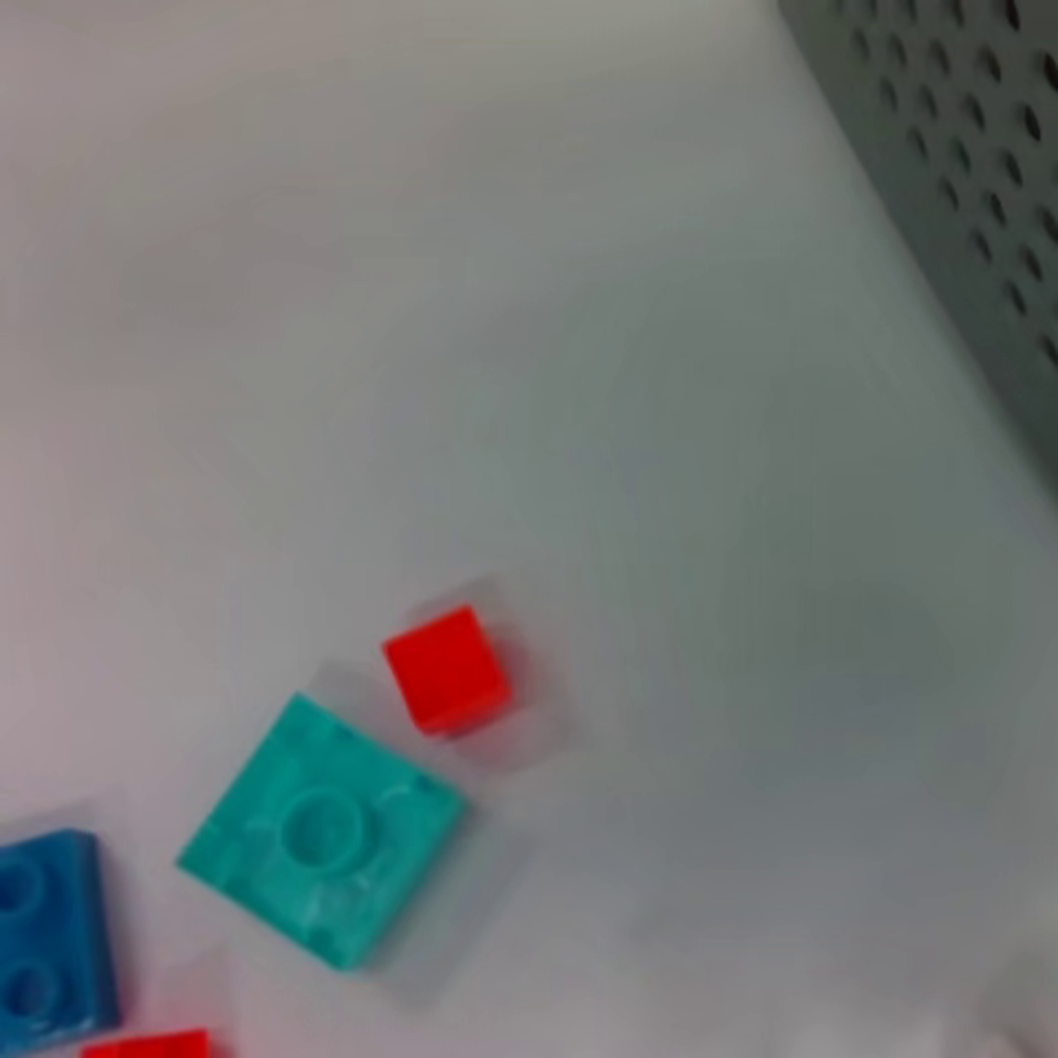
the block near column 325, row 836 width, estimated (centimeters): 3.3
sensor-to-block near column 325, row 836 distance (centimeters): 20.9
